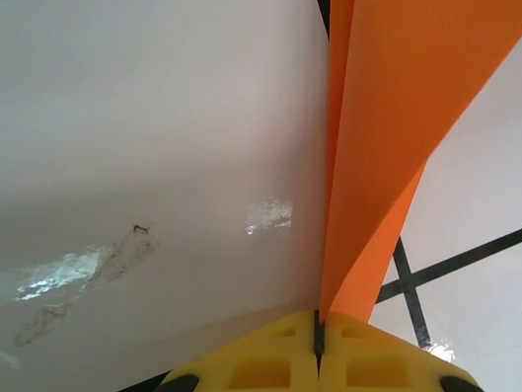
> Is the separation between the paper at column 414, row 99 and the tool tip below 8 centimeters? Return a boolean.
True
